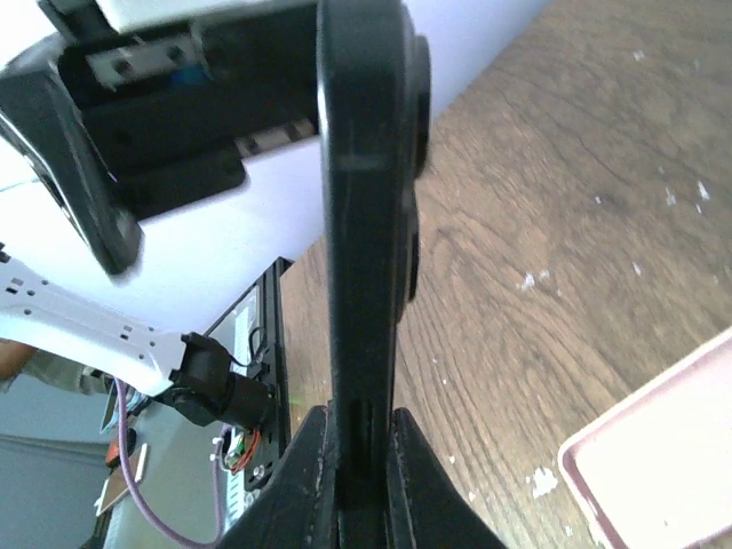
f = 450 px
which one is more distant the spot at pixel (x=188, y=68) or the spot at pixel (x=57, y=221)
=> the spot at pixel (x=57, y=221)
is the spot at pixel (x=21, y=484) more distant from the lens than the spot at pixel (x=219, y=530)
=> yes
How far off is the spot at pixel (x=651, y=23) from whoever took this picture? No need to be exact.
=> around 43 centimetres
